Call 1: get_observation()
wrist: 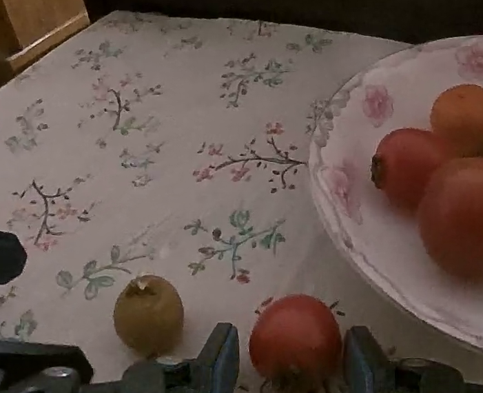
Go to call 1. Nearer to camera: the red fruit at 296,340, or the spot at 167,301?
the red fruit at 296,340
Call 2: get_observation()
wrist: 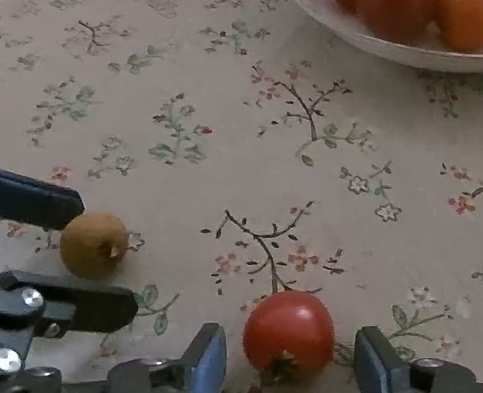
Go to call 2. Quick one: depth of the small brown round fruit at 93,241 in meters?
0.186 m
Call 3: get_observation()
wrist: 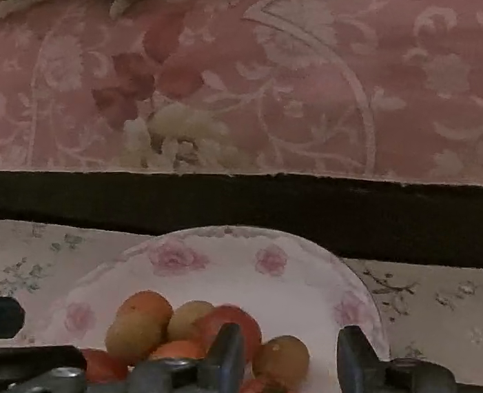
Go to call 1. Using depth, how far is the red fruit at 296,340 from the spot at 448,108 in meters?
0.127 m
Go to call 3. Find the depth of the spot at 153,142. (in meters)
0.310 m
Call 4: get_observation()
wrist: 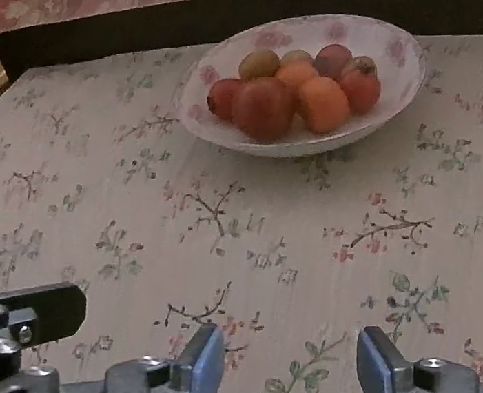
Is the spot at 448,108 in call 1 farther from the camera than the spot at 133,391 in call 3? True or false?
true
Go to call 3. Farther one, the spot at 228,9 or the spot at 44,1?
the spot at 44,1
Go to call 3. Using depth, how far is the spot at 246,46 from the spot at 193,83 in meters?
0.039 m
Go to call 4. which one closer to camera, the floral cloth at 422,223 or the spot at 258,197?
the floral cloth at 422,223
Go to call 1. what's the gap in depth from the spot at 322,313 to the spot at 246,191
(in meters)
0.093 m
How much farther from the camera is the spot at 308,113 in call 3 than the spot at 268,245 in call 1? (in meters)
0.059 m
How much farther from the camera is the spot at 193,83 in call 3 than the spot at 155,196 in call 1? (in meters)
0.048 m
